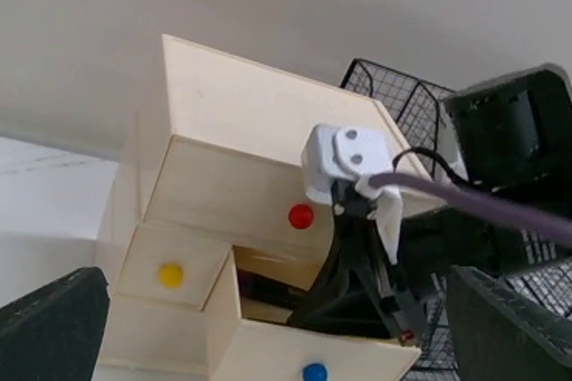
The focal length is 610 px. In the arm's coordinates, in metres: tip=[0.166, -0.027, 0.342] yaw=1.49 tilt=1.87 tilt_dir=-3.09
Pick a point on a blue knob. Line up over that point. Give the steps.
Blue knob: at (315, 375)
Where the gripper would land: below the picture
Error right in the picture ≈ 0.119 m
Error up in the picture ≈ 0.206 m
Picture right, in the arm's axes = (cos(yaw), sin(yaw)) = (cos(1.49), sin(1.49)) = (0.081, 0.997)
Picture up, in the arm's axes = (-sin(yaw), cos(yaw)) = (-0.997, 0.081)
Move = error right × picture right + error up × picture up = 0.119 × (0.081, 0.997) + 0.206 × (-0.997, 0.081) = (-0.196, 0.135) m
Goal = tip + move = (0.166, -0.027) + (-0.196, 0.135) = (-0.030, 0.108) m
Distance to move = √((-0.196)² + 0.135²) = 0.238 m
Lined up to begin with (within 0.02 m)? 0.238 ≥ 0.02, so no
